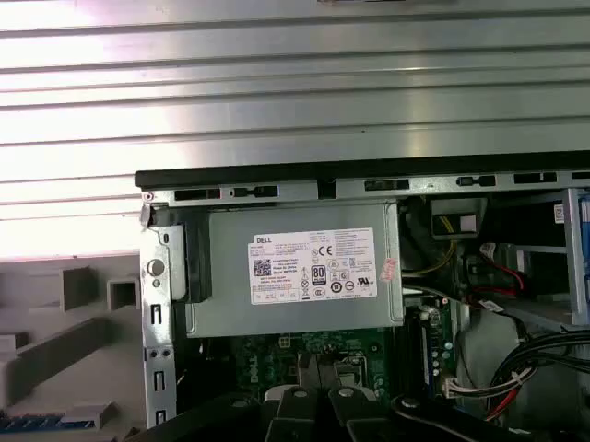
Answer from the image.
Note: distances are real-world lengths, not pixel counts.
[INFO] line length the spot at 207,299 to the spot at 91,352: 7.9 in
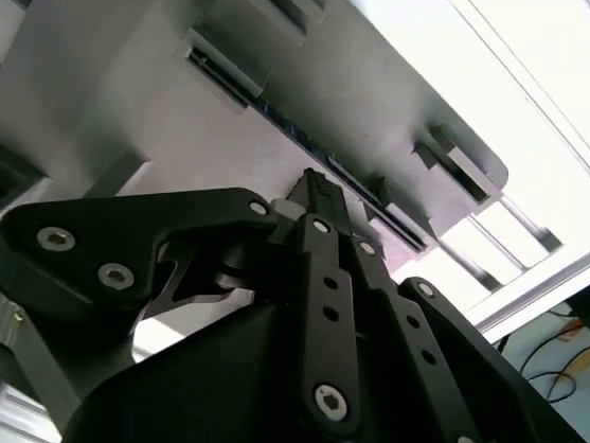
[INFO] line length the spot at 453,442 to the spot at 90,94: 7.7 in
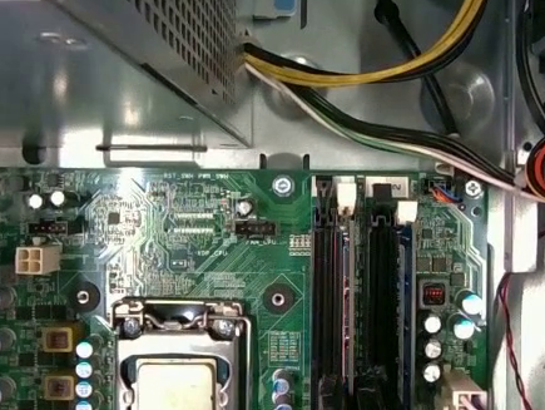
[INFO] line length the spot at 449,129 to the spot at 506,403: 4.4 in
